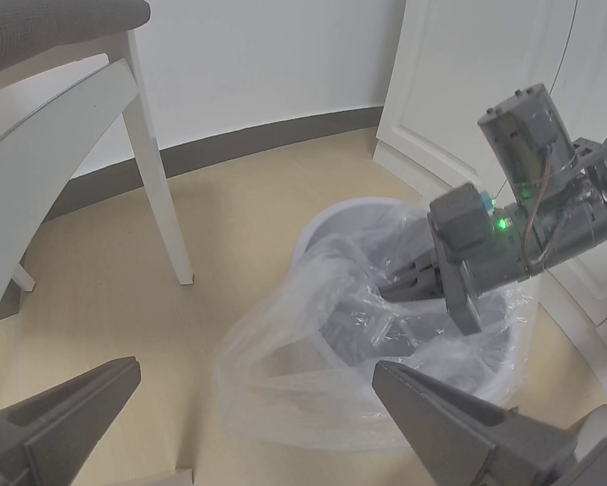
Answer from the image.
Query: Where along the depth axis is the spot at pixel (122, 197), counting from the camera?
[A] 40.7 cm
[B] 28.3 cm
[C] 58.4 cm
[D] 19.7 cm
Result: [C]
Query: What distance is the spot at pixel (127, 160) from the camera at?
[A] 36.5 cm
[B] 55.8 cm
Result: [B]
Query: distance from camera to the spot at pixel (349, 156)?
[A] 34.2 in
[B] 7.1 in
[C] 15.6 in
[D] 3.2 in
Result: [A]
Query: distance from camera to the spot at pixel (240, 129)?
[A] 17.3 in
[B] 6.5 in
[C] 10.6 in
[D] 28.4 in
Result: [D]
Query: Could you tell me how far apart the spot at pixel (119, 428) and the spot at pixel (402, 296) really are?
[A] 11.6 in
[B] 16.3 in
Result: [B]
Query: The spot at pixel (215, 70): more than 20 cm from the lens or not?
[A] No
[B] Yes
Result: [B]
